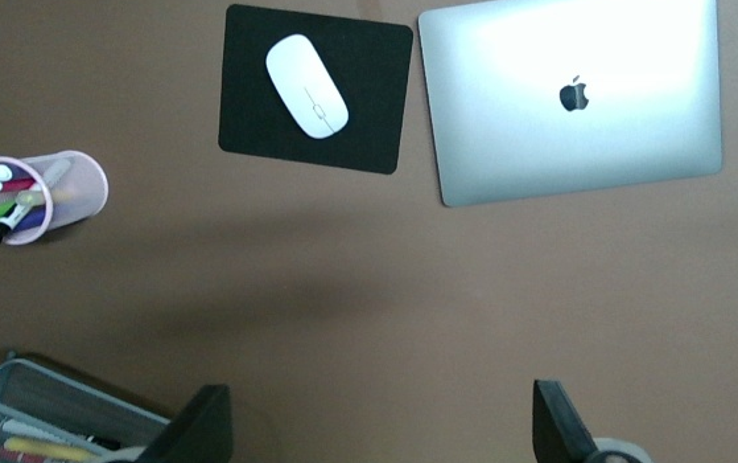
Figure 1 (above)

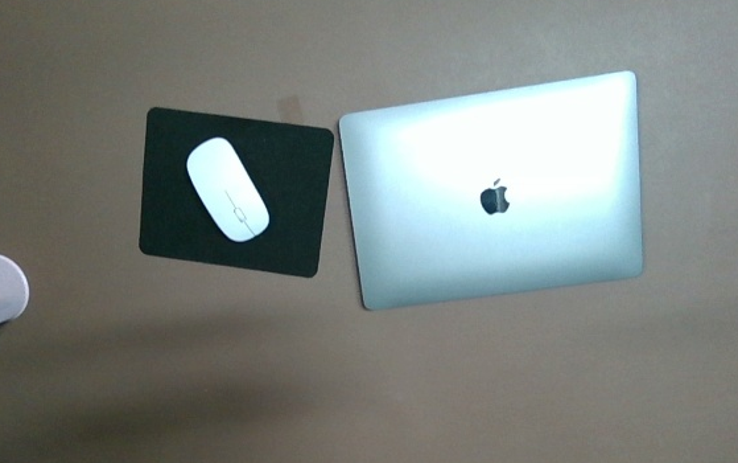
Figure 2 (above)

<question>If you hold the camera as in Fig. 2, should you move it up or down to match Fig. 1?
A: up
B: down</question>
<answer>B</answer>
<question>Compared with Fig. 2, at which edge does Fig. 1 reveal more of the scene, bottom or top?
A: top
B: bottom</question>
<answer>B</answer>
